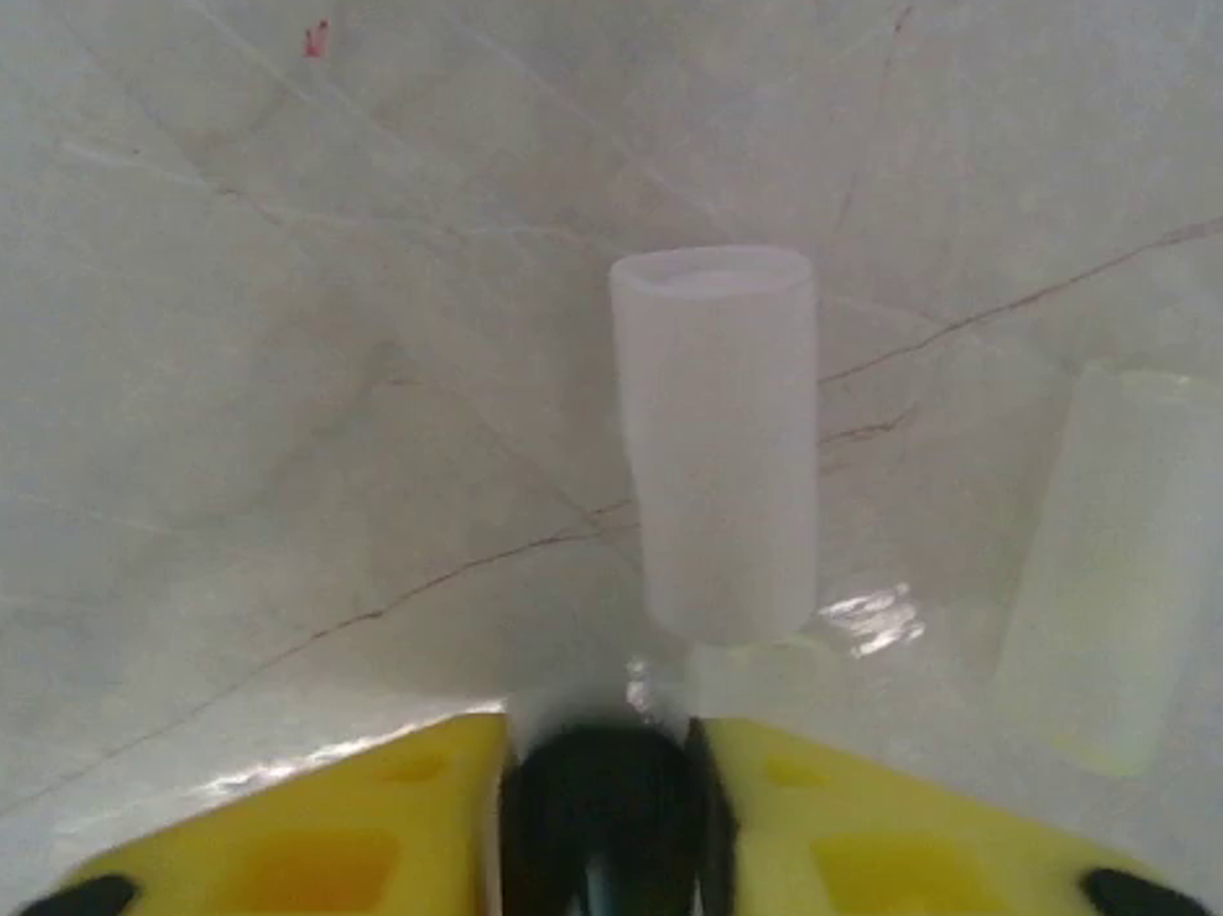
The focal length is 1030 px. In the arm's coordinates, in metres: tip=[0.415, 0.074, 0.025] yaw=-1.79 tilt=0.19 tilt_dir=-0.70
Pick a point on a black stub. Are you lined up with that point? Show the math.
Black stub: at (602, 860)
Going straight down, the gripper lands at: (605, 769)
Gap right in the image ≈ -0.001 m
Gap up in the image ≈ -0.001 m
Image right, in the arm's axes = (cos(yaw), sin(yaw)) = (cos(-1.79), sin(-1.79)) = (-0.217, -0.976)
Image up, in the arm's axes = (-sin(yaw), cos(yaw)) = (0.976, -0.217)
Move = gap right × image right + gap up × image up = -0.001 × (-0.217, -0.976) + (-0.001) × (0.976, -0.217) = (-0.001, 0.001) m
Target = tip + move = (0.415, 0.074) + (-0.001, 0.001) = (0.414, 0.075) m
Distance to move = √((-0.001)² + 0.001²) = 0.001 m
Lined up (within 0.02 m)? 0.001 < 0.02, so yes
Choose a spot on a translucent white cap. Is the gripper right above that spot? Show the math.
Translucent white cap: at (711, 438)
Going straight down, the gripper lands at: (605, 769)
Gap right in the image ≈ 0.011 m
Gap up in the image ≈ 0.029 m
Image right, in the arm's axes = (cos(yaw), sin(yaw)) = (cos(-1.79), sin(-1.79)) = (-0.217, -0.976)
Image up, in the arm's axes = (-sin(yaw), cos(yaw)) = (0.976, -0.217)
Move = gap right × image right + gap up × image up = 0.011 × (-0.217, -0.976) + 0.029 × (0.976, -0.217) = (0.026, -0.017) m
Target = tip + move = (0.415, 0.074) + (0.026, -0.017) = (0.441, 0.057) m
Distance to move = √(0.026² + (-0.017)²) = 0.031 m
Lined up (within 0.02 m)? 0.031 ≥ 0.02, so no
